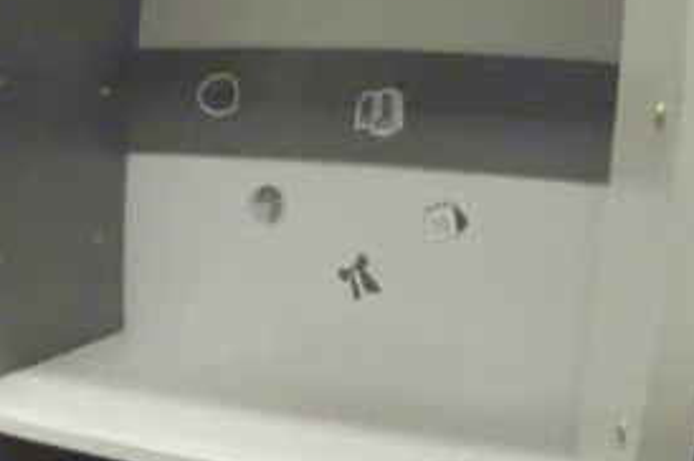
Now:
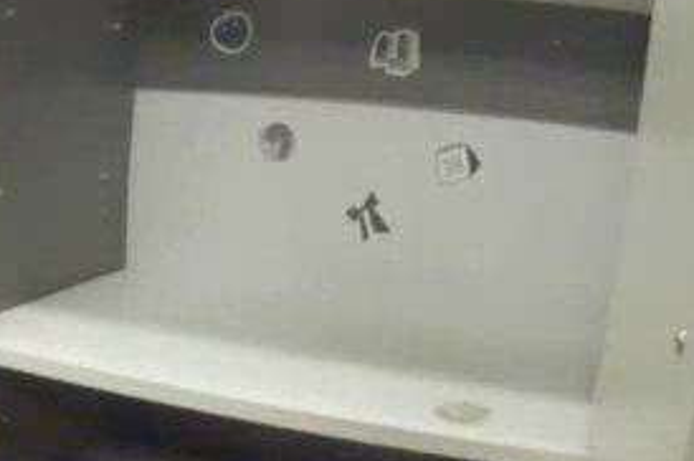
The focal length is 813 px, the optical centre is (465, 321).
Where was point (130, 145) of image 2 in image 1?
[124, 210]
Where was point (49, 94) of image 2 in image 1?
[41, 162]
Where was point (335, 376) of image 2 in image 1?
[325, 435]
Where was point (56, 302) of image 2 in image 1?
[54, 368]
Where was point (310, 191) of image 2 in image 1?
[301, 253]
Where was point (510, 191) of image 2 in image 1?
[494, 248]
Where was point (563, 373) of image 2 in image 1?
[547, 432]
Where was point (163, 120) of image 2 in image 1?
[155, 184]
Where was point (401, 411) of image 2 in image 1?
out of view
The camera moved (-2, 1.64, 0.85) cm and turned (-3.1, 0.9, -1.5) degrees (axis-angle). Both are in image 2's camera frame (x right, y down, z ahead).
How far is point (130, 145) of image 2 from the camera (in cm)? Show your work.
Same point in image 1: (124, 210)
Lens distortion: too large to triangulate
Depth: about 71.6 cm
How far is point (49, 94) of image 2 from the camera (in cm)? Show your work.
Same point in image 1: (41, 162)
Lens distortion: too large to triangulate
Depth: about 57.8 cm
